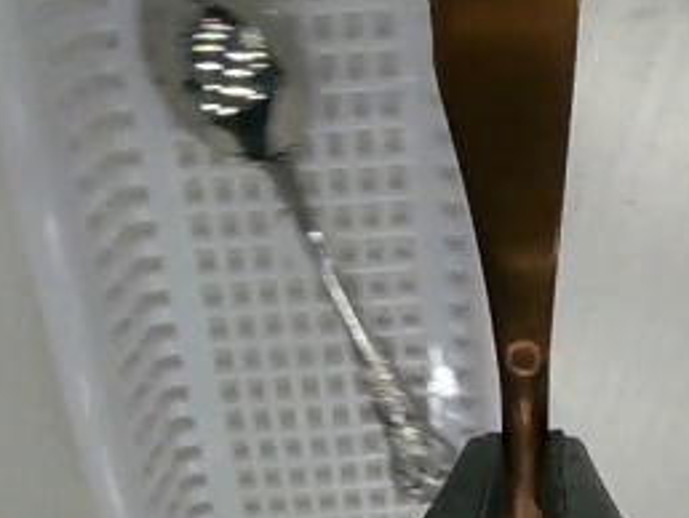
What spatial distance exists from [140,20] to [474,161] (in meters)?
0.160

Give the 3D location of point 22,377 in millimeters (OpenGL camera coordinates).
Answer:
(-92, -34, -320)

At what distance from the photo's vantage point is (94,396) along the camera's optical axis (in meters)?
0.317

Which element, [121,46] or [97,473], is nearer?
[121,46]

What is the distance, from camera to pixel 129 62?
10.44 inches

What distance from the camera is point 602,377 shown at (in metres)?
0.297

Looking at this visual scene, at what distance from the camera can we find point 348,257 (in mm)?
281

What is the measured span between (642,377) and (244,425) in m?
0.115

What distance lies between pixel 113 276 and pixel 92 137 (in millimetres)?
38

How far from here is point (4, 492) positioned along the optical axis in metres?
0.337

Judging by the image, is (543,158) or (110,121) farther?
(110,121)

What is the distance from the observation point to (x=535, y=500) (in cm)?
12.5

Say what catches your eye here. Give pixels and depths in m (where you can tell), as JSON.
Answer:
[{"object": "shiny spoon", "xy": [247, 105], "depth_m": 0.268}, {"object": "slim metal knife", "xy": [514, 78], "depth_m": 0.116}, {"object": "white mesh tray", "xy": [188, 399]}]

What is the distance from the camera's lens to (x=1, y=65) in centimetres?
28.4

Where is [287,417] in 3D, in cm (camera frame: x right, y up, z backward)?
(-1.7, -4.5, -30.3)

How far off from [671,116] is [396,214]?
0.250ft

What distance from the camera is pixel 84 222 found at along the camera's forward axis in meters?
0.288
